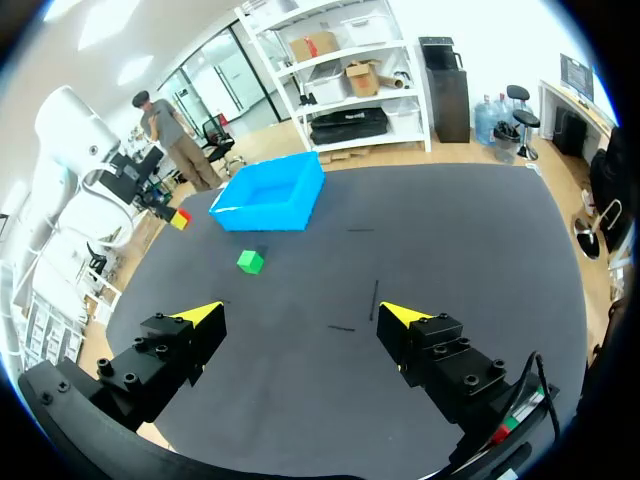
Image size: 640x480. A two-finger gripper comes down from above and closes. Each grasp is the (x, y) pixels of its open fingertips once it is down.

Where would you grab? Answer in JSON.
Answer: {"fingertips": [[244, 280], [261, 250]]}

